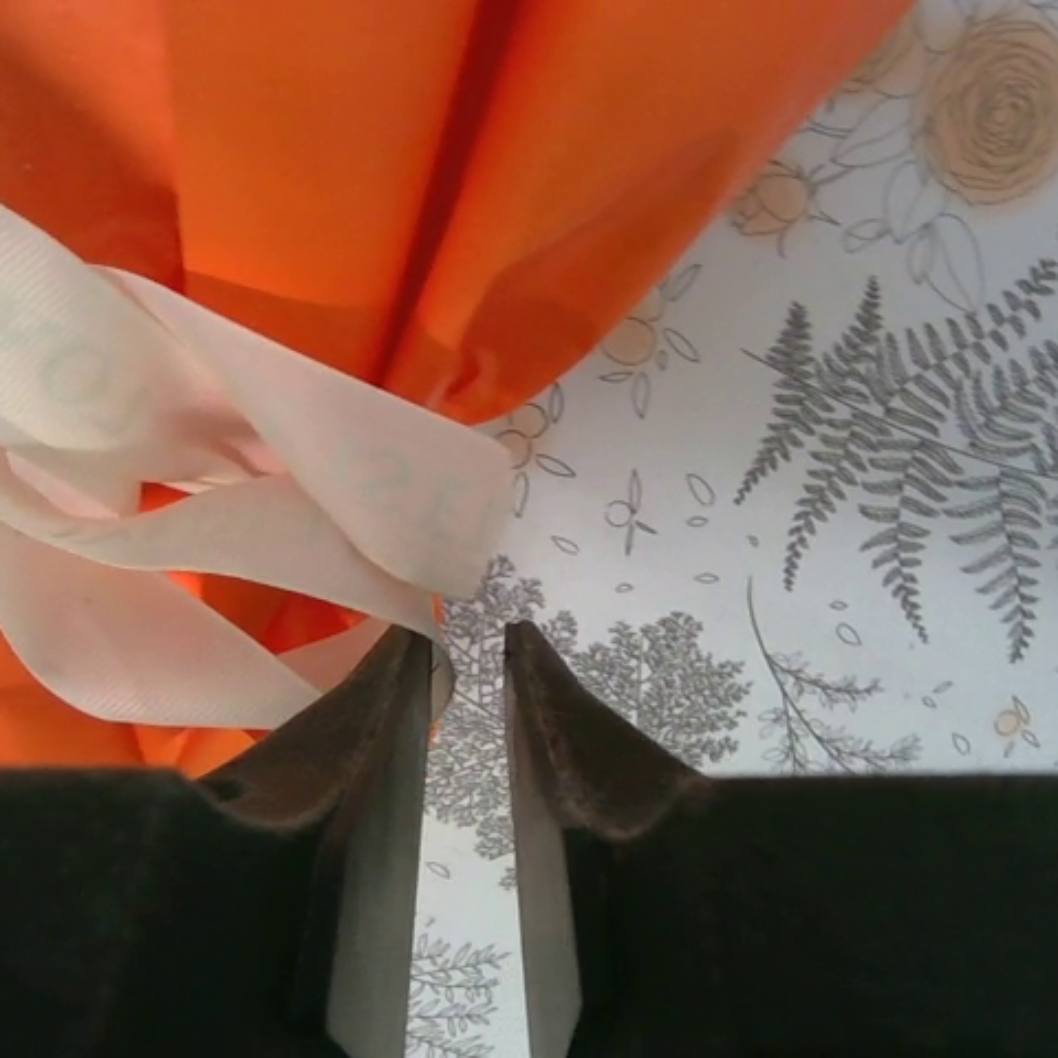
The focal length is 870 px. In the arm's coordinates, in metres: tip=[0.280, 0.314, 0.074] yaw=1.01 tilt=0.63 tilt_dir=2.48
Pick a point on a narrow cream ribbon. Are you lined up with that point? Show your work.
Narrow cream ribbon: at (71, 384)
Going straight down, the gripper lands at: (449, 541)
Offset right in the picture ≈ -0.058 m
Offset up in the picture ≈ 0.044 m
Picture right, in the arm's axes = (cos(yaw), sin(yaw)) = (cos(1.01), sin(1.01)) = (0.532, 0.847)
Picture up, in the arm's axes = (-sin(yaw), cos(yaw)) = (-0.847, 0.532)
Move = offset right × picture right + offset up × picture up = -0.058 × (0.532, 0.847) + 0.044 × (-0.847, 0.532) = (-0.068, -0.026) m
New position = tip + move = (0.280, 0.314) + (-0.068, -0.026) = (0.212, 0.288) m
Distance to move = √((-0.068)² + (-0.026)²) = 0.073 m
Lined up (within 0.02 m)? 0.073 ≥ 0.02, so no
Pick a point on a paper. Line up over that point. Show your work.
Paper: at (940, 596)
Going straight down, the gripper lands at: (449, 541)
Offset right in the picture ≈ 0.129 m
Offset up in the picture ≈ -0.018 m
Picture right, in the arm's axes = (cos(yaw), sin(yaw)) = (cos(1.01), sin(1.01)) = (0.532, 0.847)
Picture up, in the arm's axes = (-sin(yaw), cos(yaw)) = (-0.847, 0.532)
Move = offset right × picture right + offset up × picture up = 0.129 × (0.532, 0.847) + (-0.018) × (-0.847, 0.532) = (0.084, 0.100) m
New position = tip + move = (0.280, 0.314) + (0.084, 0.100) = (0.364, 0.414) m
Distance to move = √(0.084² + 0.100²) = 0.131 m
Lined up already (within 0.02 m)? 0.131 ≥ 0.02, so no
